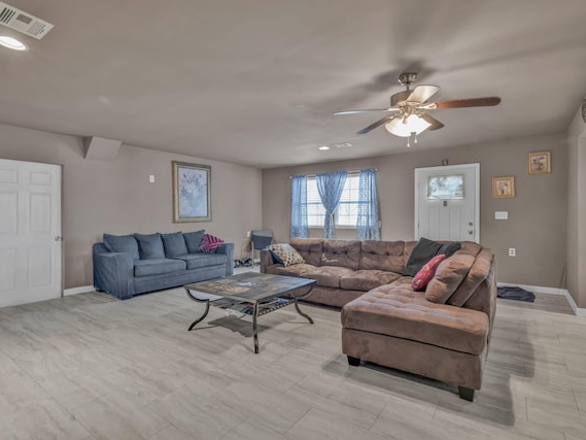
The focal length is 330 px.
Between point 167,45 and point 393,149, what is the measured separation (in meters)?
4.56

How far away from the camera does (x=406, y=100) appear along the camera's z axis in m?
2.75

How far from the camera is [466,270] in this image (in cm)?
251

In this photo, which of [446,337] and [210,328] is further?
[210,328]

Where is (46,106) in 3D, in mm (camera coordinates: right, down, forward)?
(-2688, -1237, 3555)

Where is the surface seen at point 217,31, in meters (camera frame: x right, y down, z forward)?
(-0.50, -1.24, 2.15)

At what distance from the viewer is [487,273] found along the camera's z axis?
251 centimetres

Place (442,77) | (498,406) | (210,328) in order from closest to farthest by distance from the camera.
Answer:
(498,406), (442,77), (210,328)

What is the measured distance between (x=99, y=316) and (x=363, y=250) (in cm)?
340

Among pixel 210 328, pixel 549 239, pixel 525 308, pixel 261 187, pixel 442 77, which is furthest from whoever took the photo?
pixel 261 187

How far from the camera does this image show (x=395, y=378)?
2.38m

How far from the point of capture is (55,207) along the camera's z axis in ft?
15.4

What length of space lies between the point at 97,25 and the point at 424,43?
7.15 ft

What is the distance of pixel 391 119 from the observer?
3024 millimetres

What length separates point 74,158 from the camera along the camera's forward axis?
194 inches

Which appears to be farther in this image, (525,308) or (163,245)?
(163,245)

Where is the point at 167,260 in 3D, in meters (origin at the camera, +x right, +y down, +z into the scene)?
(-2.02, 0.65, 5.24)

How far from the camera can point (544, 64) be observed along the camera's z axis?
263 cm

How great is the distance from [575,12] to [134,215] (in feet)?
19.4

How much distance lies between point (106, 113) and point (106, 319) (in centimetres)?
238

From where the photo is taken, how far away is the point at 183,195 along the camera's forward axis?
6458 mm

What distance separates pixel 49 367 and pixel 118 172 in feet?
12.0
